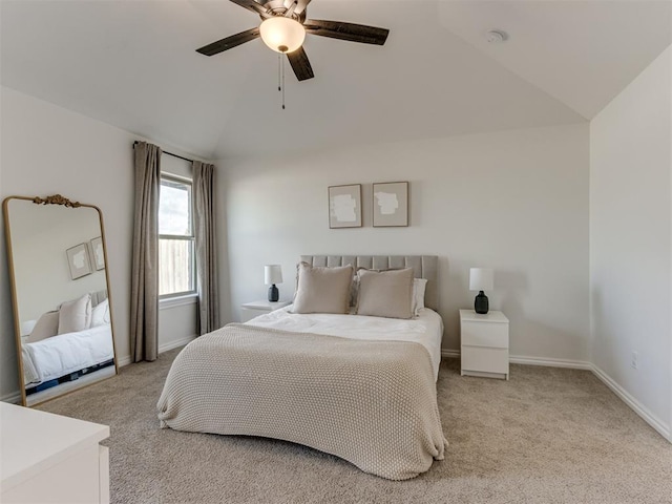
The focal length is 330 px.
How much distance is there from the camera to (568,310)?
3484 millimetres

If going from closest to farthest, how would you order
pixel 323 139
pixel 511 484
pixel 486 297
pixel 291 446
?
pixel 511 484, pixel 291 446, pixel 486 297, pixel 323 139

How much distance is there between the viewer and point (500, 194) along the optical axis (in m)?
3.68

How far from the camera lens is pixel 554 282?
3514 millimetres

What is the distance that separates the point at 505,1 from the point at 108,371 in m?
4.68

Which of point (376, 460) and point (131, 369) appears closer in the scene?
point (376, 460)

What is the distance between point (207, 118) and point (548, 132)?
3866mm

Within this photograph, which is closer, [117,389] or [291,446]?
[291,446]

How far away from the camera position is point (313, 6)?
2.73 m

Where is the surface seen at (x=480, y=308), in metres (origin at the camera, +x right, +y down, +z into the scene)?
(1.49, 0.58, 3.43)

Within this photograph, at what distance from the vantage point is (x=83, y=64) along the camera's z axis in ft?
9.32

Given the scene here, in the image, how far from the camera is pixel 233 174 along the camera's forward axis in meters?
4.86

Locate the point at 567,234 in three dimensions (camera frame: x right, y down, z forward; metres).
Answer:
(2.42, -0.18, 3.48)

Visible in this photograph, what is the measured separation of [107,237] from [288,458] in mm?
2957

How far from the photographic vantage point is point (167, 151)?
4.21 m

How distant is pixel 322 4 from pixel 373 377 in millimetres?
2853

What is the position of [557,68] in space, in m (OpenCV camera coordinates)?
(1.90, -1.57, 2.86)

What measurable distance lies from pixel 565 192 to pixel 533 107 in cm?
94

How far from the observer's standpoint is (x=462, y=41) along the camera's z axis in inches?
116

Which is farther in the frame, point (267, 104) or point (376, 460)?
point (267, 104)

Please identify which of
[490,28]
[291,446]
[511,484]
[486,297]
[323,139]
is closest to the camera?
[511,484]

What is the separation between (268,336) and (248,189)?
2857mm

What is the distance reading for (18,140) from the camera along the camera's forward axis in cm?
278
